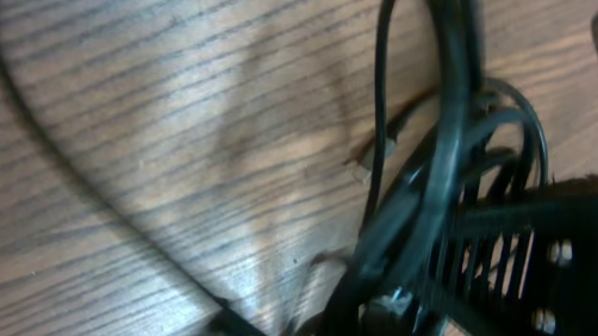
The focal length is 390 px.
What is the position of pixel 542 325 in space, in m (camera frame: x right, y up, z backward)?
(0.074, -0.048, -0.114)

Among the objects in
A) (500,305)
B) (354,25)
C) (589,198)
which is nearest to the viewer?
(589,198)

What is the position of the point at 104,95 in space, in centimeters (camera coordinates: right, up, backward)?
(-7.6, 2.8, -15.4)

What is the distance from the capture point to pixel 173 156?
0.171 meters

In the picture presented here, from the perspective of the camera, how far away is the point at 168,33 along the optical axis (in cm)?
15.8

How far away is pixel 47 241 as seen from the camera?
158 millimetres

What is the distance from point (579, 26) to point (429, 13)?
0.430ft

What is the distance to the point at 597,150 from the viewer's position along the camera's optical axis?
30.2 cm

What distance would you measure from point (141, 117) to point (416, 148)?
14.8 cm

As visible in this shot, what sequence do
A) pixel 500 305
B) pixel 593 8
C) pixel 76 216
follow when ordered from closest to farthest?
pixel 500 305 < pixel 76 216 < pixel 593 8

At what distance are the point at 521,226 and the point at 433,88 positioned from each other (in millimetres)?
120

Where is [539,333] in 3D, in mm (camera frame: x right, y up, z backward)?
(73, -51, -114)

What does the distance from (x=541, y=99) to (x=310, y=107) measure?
17.3cm

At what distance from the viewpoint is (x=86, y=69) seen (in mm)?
149

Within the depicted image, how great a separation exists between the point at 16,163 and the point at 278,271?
4.98 inches

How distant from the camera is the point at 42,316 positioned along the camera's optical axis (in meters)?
0.164

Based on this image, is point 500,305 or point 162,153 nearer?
point 500,305

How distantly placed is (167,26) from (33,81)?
0.172 feet

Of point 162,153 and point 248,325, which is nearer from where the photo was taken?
point 162,153

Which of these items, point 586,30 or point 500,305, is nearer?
point 500,305

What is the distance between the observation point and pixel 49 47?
14.3 cm

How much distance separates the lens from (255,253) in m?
0.199

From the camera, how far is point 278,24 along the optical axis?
6.89 inches
